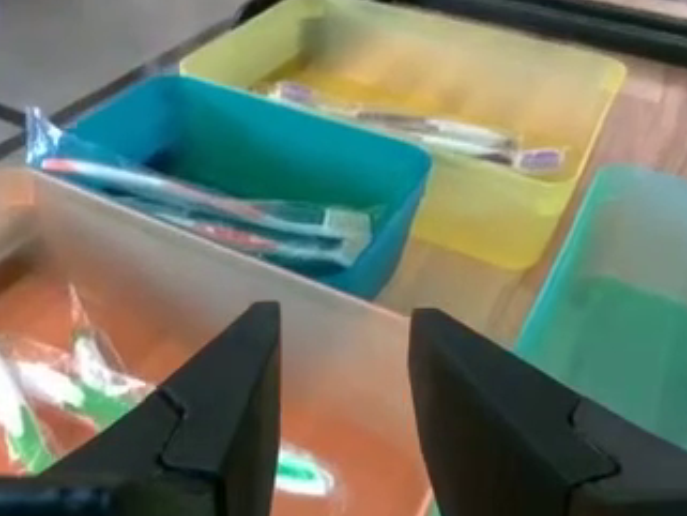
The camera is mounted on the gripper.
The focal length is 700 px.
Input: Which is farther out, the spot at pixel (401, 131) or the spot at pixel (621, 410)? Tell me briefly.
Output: The spot at pixel (401, 131) is farther.
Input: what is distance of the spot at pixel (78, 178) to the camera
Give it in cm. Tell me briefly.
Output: Its depth is about 34.9 cm.
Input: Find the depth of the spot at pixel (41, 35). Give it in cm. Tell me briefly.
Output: It's roughly 268.5 cm from the lens.
